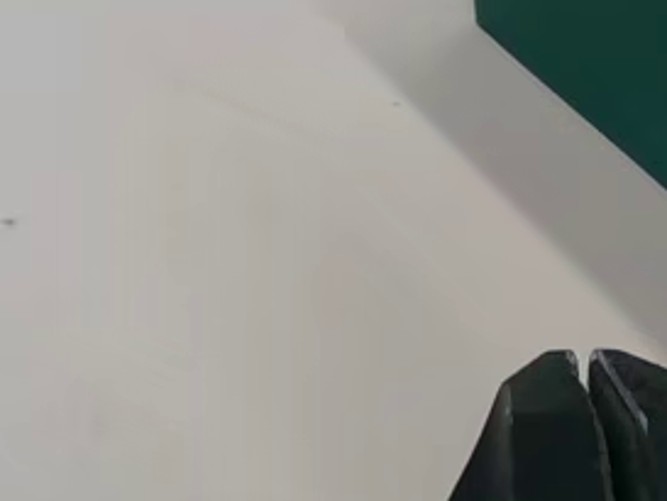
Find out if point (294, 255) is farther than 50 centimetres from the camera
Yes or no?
No.
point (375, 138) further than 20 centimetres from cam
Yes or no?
Yes.
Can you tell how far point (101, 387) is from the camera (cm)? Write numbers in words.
Twenty centimetres.
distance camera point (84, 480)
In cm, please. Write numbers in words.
Nineteen centimetres.
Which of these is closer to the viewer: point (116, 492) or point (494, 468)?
Point (494, 468).
